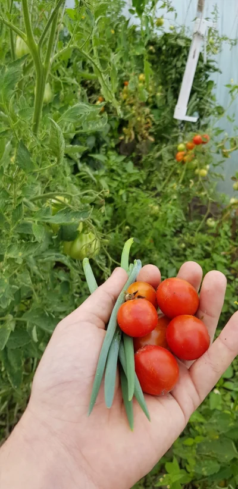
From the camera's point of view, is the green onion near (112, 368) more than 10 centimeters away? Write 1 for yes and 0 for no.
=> 1
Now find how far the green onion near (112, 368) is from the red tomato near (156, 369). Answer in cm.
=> 2.9 centimeters.
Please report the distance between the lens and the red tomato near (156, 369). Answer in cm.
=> 30.3 centimeters.
